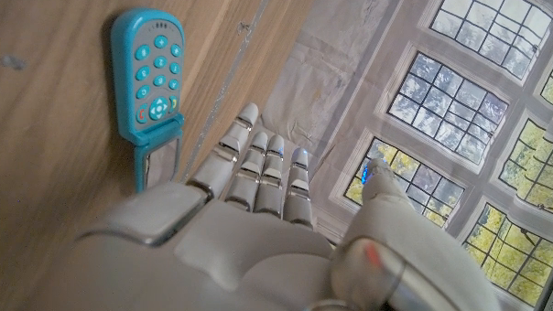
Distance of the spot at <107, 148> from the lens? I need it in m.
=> About 0.166 meters.
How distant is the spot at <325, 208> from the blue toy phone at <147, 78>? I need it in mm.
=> Around 472 millimeters, point to point.
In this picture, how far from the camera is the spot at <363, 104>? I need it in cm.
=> Roughly 52.8 centimeters.
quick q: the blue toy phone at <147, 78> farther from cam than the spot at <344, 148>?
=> No.
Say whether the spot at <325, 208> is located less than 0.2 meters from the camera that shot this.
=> No.
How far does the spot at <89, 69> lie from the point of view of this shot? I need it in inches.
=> Looks like 5.2 inches.
